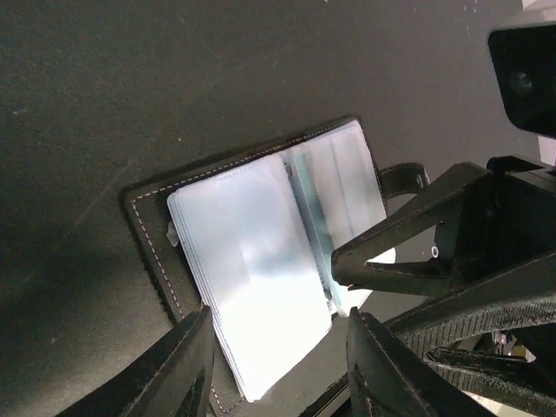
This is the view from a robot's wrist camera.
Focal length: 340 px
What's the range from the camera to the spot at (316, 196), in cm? Depth: 17.7 centimetres.
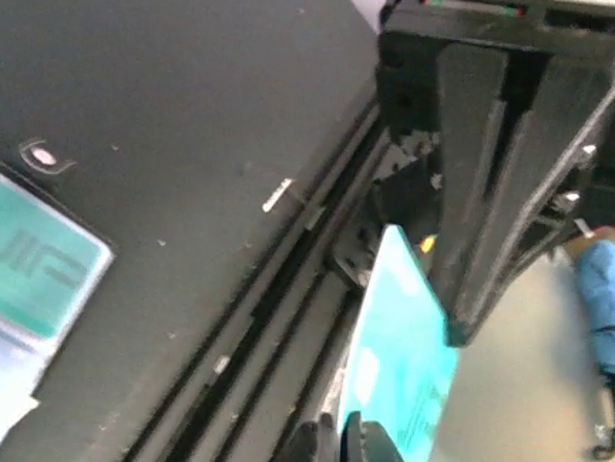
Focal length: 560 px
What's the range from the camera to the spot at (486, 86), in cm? Depth: 15.1 centimetres.
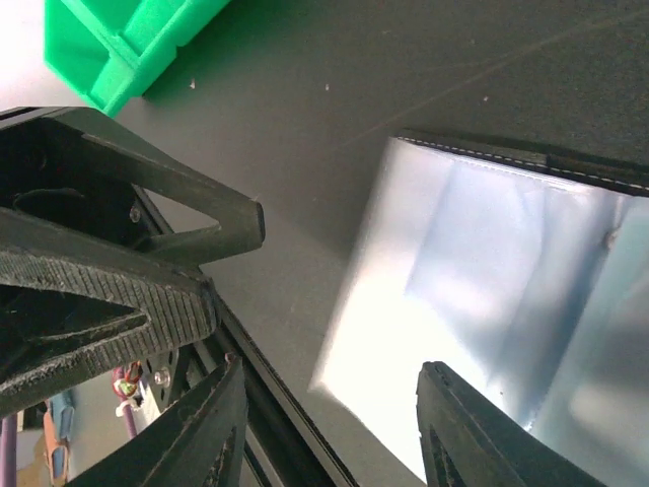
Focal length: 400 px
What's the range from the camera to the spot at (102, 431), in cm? Depth: 47.7 centimetres.
